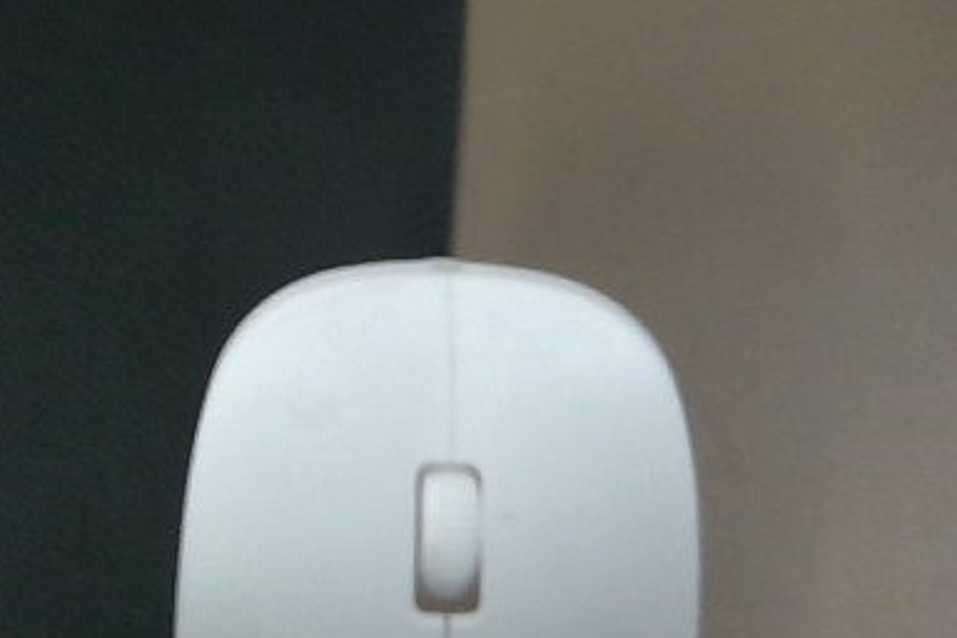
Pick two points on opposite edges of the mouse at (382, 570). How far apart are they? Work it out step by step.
True span ~ 6.6 cm
Edge pixels: (180, 570), (696, 570)
Span in pixels = 696 - 180 = 516 px
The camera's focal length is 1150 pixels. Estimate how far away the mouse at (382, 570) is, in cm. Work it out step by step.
Depth = focal length * true span / span in pixels = 1150 * 6.6 / 516 = 14.7 cm
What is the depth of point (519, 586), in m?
0.146
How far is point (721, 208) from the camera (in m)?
0.204
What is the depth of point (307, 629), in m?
0.148
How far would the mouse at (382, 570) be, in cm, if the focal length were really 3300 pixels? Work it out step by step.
Depth = focal length * true span / span in pixels = 3300 * 6.6 / 516 = 42.2 cm
